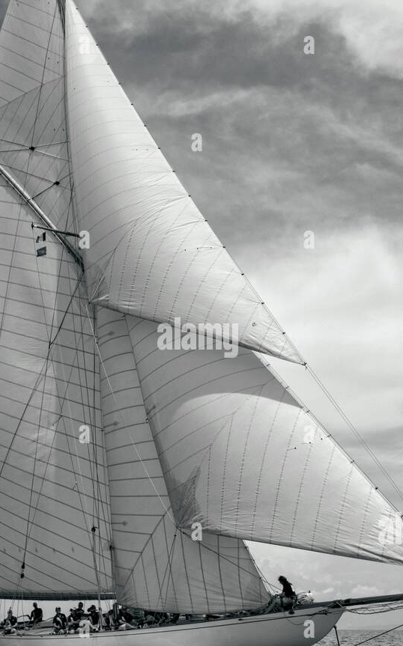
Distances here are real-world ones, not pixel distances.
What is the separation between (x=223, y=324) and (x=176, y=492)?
21.8 ft

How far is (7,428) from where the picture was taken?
117 ft

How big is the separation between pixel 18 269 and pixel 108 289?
7994 mm

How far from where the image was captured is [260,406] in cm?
2688

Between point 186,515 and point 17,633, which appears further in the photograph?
point 17,633

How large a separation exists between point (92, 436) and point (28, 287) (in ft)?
27.0

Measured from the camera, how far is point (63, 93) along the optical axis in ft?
129

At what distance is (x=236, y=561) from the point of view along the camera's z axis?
1119 inches

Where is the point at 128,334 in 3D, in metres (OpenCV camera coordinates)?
(-3.24, 0.51, 33.02)

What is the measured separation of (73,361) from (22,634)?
13.1 m

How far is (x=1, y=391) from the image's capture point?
35.9 metres

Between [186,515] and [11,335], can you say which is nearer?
[186,515]

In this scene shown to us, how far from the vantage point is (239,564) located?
28.4m

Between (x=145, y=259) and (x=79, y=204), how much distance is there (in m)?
6.61

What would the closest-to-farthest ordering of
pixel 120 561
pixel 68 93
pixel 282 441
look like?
pixel 282 441 → pixel 120 561 → pixel 68 93

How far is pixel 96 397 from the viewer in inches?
1402

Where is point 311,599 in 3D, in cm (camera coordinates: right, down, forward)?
(429, 1080, 2850)

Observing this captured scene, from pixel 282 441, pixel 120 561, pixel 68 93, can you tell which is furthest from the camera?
pixel 68 93

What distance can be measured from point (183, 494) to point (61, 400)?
10462mm

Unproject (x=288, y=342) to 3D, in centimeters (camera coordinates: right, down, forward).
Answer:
(317, 72, 2708)

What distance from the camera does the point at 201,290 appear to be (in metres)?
28.5

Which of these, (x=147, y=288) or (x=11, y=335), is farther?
(x=11, y=335)

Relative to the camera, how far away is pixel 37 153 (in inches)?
1565
